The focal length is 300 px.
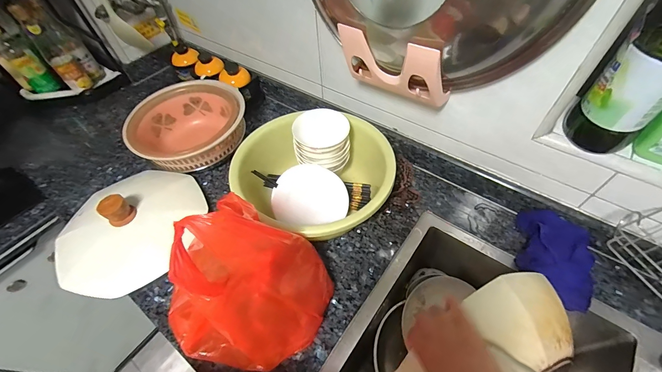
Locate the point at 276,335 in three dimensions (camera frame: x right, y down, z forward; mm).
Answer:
(-83, 227, 455)

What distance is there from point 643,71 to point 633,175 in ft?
0.575

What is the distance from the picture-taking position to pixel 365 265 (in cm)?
58.4

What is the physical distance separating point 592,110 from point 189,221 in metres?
0.578

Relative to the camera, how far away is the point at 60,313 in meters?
0.899

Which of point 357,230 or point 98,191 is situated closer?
point 357,230

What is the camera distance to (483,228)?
623mm

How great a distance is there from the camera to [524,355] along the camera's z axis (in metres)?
0.369

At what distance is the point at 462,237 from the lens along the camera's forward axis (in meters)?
0.614

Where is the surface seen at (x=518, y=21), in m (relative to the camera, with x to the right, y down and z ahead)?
(0.261, -0.229, 0.416)

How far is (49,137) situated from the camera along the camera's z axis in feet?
3.024

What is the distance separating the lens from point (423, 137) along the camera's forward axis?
670 millimetres

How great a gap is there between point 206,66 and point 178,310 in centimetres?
69.9

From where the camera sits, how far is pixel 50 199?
2.394 ft

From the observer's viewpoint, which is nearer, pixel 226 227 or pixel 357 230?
pixel 226 227

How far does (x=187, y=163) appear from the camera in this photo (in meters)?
0.684

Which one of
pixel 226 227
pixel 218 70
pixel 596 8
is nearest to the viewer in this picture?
pixel 226 227

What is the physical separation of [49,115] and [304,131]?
841mm

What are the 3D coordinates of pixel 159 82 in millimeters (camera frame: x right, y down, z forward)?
(-609, -369, 1062)

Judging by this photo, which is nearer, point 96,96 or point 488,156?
point 488,156

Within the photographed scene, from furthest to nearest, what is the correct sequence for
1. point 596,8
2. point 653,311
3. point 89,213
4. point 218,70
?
point 218,70 > point 89,213 > point 653,311 > point 596,8

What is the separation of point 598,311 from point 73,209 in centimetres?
111.3

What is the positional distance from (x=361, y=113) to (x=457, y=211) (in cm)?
32.5
